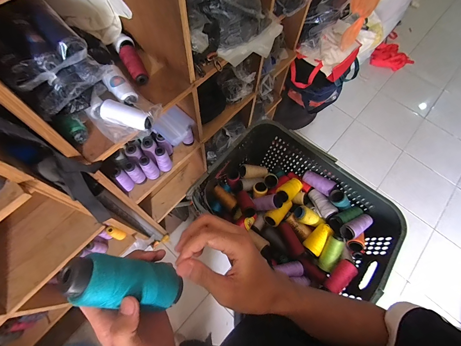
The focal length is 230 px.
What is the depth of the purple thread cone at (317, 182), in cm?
80.6
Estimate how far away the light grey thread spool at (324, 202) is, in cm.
77.8
